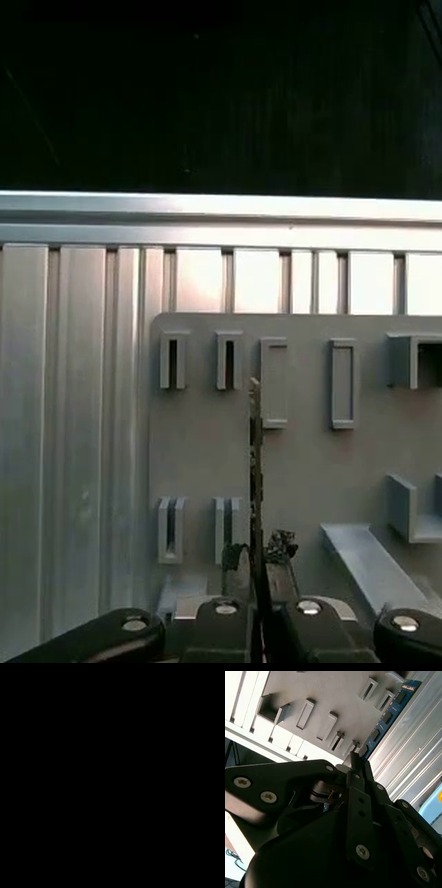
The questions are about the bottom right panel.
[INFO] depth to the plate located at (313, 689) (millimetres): 315
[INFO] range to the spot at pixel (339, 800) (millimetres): 108
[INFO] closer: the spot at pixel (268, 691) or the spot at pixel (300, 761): spot at pixel (300, 761)
